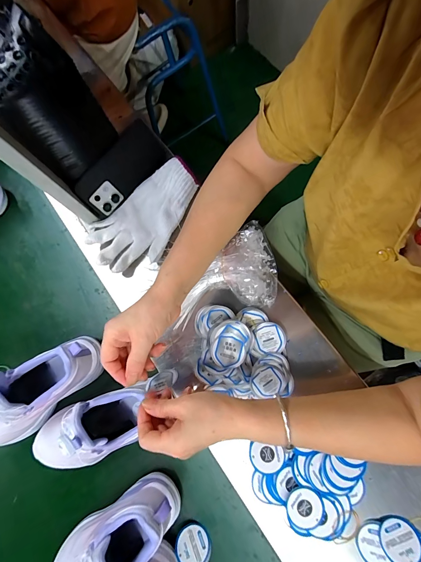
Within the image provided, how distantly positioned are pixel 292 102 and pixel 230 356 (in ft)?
1.01

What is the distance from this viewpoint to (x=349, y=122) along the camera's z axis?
0.24 m

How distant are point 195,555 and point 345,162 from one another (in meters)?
0.53

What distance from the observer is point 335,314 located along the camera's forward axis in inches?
21.02

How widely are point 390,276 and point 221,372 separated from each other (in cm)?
25.5

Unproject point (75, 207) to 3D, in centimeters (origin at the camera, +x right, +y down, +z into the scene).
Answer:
(-21.5, -11.7, 45.1)

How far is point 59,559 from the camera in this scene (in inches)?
15.29

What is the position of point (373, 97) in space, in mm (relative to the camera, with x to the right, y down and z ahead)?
(125, -141, 217)

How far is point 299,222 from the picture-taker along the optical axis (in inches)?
21.83

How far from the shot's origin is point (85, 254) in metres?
0.52

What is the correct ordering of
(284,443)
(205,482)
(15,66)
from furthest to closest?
1. (205,482)
2. (15,66)
3. (284,443)

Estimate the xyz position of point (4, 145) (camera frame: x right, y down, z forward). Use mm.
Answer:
(-227, -149, 311)

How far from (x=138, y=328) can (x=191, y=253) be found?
0.11m

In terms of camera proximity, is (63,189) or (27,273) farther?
(27,273)

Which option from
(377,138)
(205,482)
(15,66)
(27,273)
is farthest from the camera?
(27,273)

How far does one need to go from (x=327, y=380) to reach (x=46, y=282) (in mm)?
521

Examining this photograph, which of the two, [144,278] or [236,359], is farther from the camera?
[144,278]

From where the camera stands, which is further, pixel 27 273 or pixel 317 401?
pixel 27 273

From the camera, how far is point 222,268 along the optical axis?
439mm

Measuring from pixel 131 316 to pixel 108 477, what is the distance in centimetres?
30.6

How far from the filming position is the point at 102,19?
2.366 ft

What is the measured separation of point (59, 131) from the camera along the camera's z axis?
0.41 m

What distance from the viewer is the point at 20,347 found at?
0.49 m
